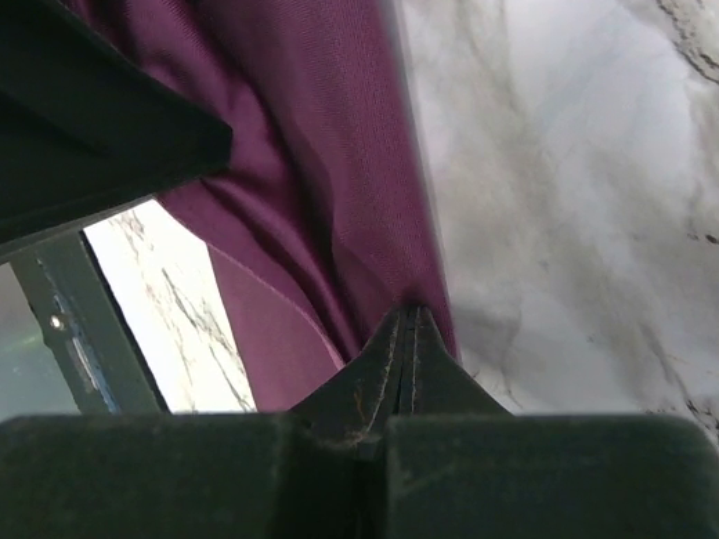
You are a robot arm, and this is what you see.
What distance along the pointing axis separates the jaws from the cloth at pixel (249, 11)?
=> roughly 5.5 centimeters
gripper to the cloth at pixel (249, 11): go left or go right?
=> left
